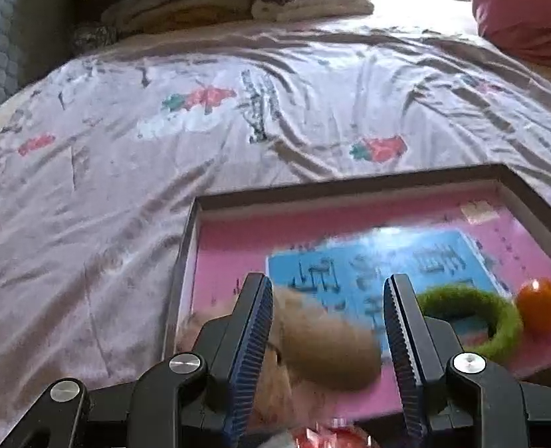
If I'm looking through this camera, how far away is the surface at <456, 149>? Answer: 44.3 cm
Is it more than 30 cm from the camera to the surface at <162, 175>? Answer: yep
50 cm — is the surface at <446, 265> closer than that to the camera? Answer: yep
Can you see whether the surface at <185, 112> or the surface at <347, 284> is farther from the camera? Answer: the surface at <185, 112>
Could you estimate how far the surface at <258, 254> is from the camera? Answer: 33.7 cm
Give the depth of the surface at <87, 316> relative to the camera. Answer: 29.0 cm
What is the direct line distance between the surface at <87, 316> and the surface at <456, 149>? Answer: 42.1 cm
